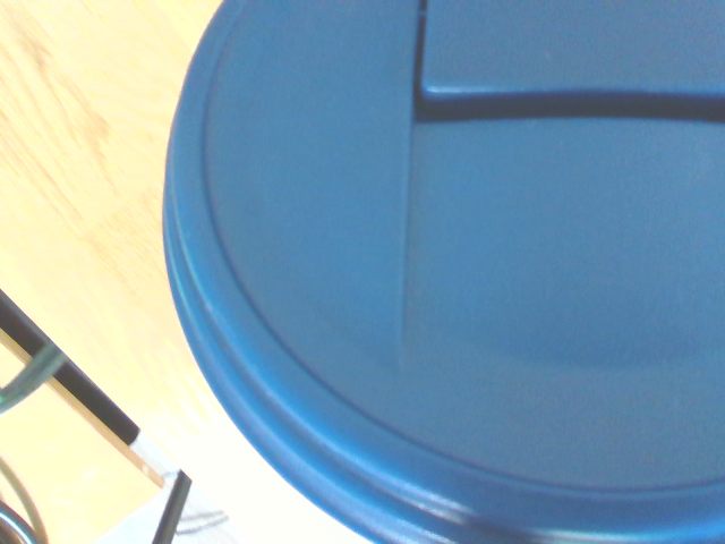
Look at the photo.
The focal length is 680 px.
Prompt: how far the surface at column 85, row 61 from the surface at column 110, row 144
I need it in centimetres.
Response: approx 3.6 centimetres

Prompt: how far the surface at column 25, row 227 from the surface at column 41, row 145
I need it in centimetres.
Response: approx 4.2 centimetres

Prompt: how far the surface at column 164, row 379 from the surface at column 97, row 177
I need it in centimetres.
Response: approx 10.9 centimetres

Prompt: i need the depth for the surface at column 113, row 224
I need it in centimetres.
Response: About 32.2 centimetres.

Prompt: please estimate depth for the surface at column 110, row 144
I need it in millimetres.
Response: 308 millimetres or so.

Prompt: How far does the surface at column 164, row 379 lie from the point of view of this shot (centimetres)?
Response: I'd estimate 35.7 centimetres.

